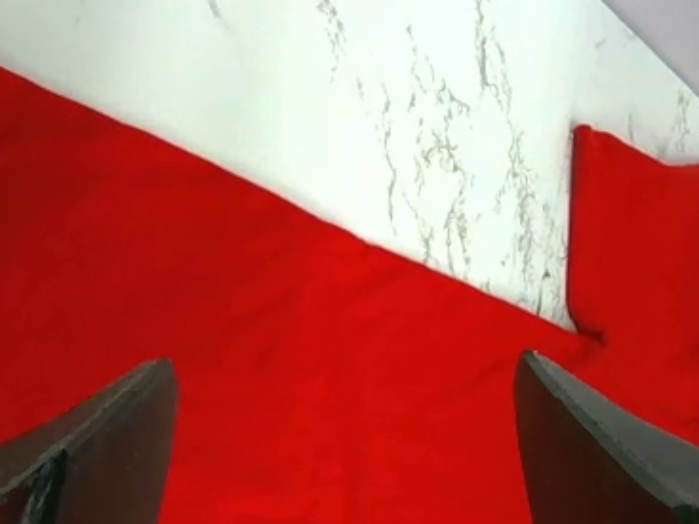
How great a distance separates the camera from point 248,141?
29.3 cm

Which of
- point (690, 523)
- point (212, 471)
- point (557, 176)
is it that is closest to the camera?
point (690, 523)

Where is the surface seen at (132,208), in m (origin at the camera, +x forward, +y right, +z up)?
(0.261, -0.076, 0.018)

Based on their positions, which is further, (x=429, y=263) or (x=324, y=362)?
(x=429, y=263)

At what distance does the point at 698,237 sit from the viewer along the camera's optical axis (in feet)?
1.660

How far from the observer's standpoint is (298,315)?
30.4 centimetres

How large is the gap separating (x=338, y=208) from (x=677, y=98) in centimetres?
30.8

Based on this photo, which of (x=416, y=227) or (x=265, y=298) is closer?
(x=265, y=298)

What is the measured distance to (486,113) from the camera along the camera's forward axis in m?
0.383

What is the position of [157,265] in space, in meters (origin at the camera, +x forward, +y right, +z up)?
(0.267, -0.069, -0.001)

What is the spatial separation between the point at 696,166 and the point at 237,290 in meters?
0.350

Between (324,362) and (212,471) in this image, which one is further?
(324,362)

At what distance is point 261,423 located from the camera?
0.954 feet

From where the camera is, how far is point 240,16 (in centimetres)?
29.3

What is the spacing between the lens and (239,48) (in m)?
0.292

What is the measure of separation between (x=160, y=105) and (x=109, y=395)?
0.567ft

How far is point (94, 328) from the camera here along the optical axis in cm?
25.1

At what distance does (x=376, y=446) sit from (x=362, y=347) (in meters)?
0.045

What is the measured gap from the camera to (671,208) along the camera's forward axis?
18.99 inches

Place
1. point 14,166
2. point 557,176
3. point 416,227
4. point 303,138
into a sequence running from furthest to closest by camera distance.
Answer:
1. point 557,176
2. point 416,227
3. point 303,138
4. point 14,166

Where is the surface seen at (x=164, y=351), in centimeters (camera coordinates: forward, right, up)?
(26.7, -6.6, -3.2)

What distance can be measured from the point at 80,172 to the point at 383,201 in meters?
0.136

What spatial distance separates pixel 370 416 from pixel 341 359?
0.100 feet
